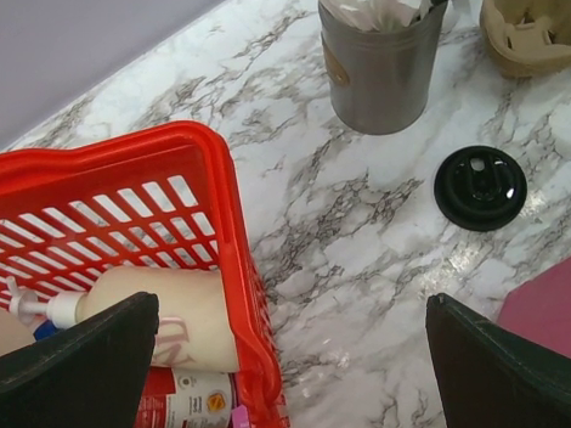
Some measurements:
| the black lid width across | 88 mm. |
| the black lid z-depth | 464 mm. |
